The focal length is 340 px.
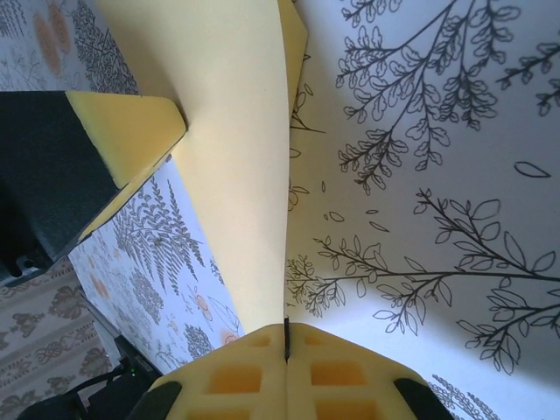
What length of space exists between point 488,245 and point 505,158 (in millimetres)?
19

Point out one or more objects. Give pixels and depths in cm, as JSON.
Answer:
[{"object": "sheet", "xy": [232, 149], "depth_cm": 12.4}]

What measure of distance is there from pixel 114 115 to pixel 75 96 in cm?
1.2

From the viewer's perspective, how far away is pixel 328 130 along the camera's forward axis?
0.092 meters

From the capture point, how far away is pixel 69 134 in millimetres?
109

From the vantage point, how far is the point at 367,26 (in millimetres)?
74

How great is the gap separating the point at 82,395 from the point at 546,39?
19.05 inches

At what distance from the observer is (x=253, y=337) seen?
3.19 inches

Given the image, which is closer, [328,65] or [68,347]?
[328,65]

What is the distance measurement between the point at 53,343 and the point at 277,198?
707 millimetres

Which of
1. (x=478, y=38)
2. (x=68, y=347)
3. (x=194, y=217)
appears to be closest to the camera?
(x=478, y=38)

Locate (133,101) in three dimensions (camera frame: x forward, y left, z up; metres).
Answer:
(0.123, 0.054, 0.039)

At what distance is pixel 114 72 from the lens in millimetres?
175

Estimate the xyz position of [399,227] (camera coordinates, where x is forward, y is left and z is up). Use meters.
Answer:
(0.088, -0.030, -0.005)

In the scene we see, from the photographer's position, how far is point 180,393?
59 mm

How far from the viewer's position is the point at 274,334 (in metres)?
0.082

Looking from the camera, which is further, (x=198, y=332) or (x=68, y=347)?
(x=68, y=347)

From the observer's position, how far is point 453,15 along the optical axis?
6.2 centimetres
